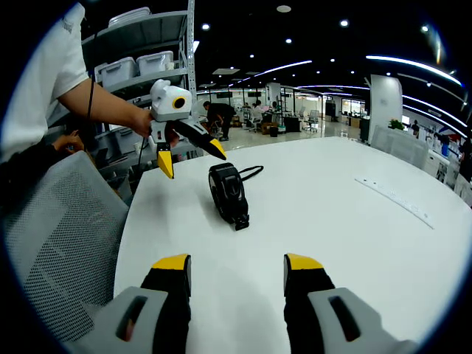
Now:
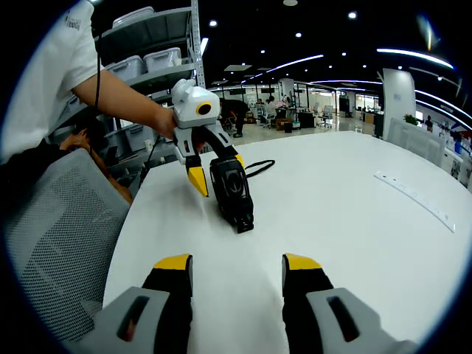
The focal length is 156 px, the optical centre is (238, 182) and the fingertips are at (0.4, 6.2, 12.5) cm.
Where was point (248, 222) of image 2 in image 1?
[244, 220]
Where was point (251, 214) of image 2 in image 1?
[246, 214]
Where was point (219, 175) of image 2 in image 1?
[219, 180]
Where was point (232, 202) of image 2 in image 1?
[230, 203]
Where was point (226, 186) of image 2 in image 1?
[225, 190]
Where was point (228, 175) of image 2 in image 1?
[227, 180]
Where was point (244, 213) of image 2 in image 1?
[240, 213]
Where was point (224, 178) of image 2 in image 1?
[224, 183]
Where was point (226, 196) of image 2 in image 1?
[225, 199]
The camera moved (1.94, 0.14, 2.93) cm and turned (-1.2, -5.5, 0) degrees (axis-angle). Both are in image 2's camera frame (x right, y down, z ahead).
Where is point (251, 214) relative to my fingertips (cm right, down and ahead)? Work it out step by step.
Match in image 1: (246, 214)
Lens distortion: too large to triangulate
Estimated depth ≈ 21.2 cm
Right of the camera = (x − centre x) × depth / focal length = (251 − 238) × 21.2 / 156 = 1.8 cm
Down from the camera = (y − centre y) × depth / focal length = (214 − 182) × 21.2 / 156 = 4.3 cm
Offset = (right, down, depth) − fingertips = (1.8, 4.3, 21.2) − (0.4, 6.2, 12.5) = (1.4, -1.9, 8.7) cm
If I closed now, would that point be between the fingertips? no
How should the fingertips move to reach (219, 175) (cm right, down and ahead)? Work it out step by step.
Match in image 1: (219, 180)
Lens distortion: small
Corrected for the turn = (219, 180) rotated by (1.2, 5.5, 0) degrees = (234, 177)
Parallax in x = 234 − 219 = 15 px
Pixels from centre = 234 − 238 = -4 px
Depth = (focal length × move right − pixels from centre × move ahead) / parallax = (156 × 1.94 − (-4) × 2.93) / 15 = (302.64 − (-11.72)) / 15 = 314.36 / 15 = 21.0 cm
Right of the camera = (x − centre x) × depth / focal length = (219 − 238) × 21.0 / 156 = -2.6 cm
Down from the camera = (y − centre y) × depth / focal length = (175 − 182) × 21.0 / 156 = -0.9 cm
Offset = (right, down, depth) − fingertips = (-2.6, -0.9, 21.0) − (0.4, 6.2, 12.5) = (-3.0, -7.1, 8.5) cm
If I closed now, would that point be between the fingertips? no
